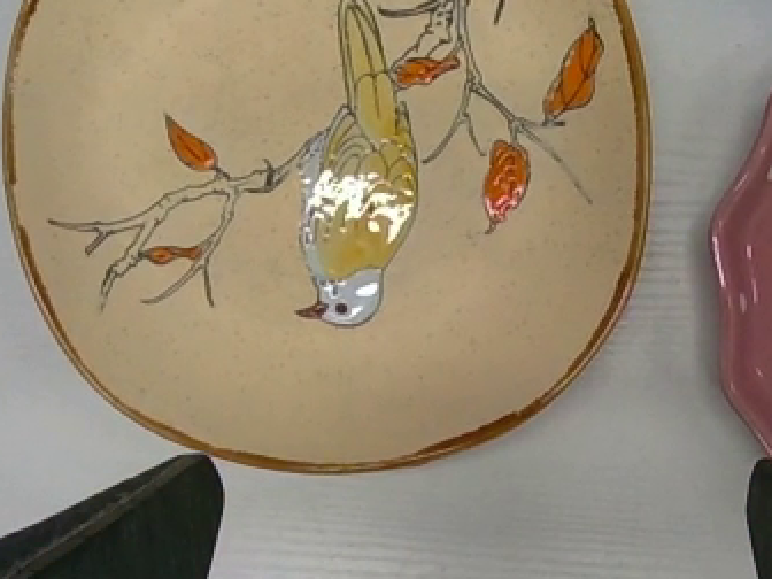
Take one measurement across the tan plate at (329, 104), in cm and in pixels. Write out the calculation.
True span ≈ 19.3 cm
Edges: (5, 147), (649, 147)
Span in the image = 649 − 5 = 644 px
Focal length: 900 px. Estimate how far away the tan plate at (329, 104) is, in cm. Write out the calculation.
Distance = focal length × true span ÷ span in the image = 900 × 19.3 ÷ 644 = 27.0 cm
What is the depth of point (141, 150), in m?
0.280
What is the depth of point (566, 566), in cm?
30.8
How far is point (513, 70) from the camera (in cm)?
28.2
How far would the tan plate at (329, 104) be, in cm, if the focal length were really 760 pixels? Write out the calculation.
Distance = focal length × true span ÷ span in the image = 760 × 19.3 ÷ 644 = 22.8 cm
